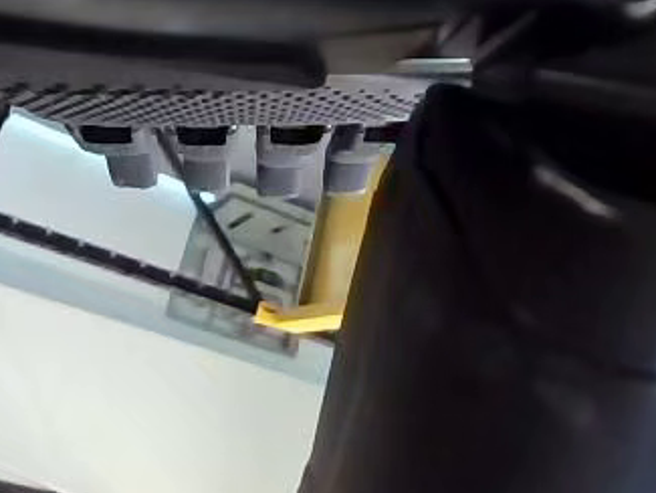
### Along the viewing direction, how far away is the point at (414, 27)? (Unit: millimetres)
56 millimetres

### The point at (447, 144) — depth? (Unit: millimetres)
58 millimetres

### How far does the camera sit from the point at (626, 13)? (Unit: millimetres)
57 millimetres

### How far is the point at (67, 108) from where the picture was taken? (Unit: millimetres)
80 millimetres

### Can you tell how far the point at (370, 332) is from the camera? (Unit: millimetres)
63 millimetres

